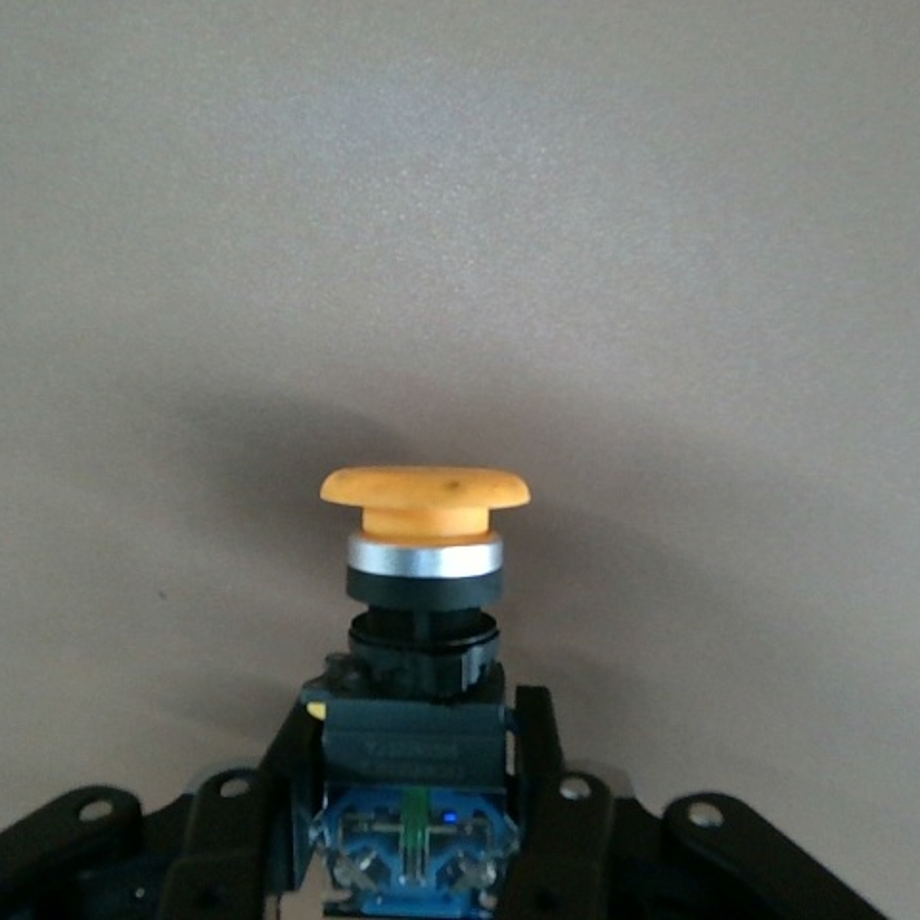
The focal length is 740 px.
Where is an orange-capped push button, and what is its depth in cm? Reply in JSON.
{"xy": [420, 506], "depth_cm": 12.7}
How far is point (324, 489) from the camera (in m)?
0.135
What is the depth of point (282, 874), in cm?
12.1
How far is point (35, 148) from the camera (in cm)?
15.9
